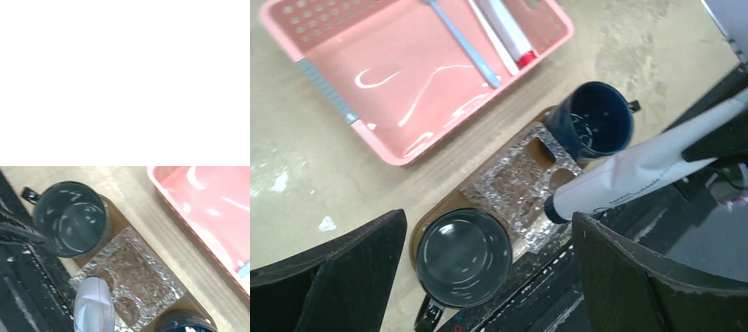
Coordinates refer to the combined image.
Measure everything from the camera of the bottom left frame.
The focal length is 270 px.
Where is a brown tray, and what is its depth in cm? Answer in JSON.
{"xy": [192, 305], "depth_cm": 37.8}
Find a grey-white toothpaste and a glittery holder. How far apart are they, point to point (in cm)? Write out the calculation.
Grey-white toothpaste: at (94, 308), depth ~ 16.8 cm
Glittery holder: at (131, 277), depth ~ 31.3 cm
Offset in the image plane ~ 4.2 cm
Depth offset = 31.3 - 16.8 = 14.5 cm
Distance = sqrt(offset in the image plane**2 + depth offset**2) = sqrt(4.2**2 + 14.5**2) = 15.1 cm
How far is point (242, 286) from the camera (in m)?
0.317
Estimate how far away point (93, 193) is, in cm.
31.2
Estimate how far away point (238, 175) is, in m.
0.383
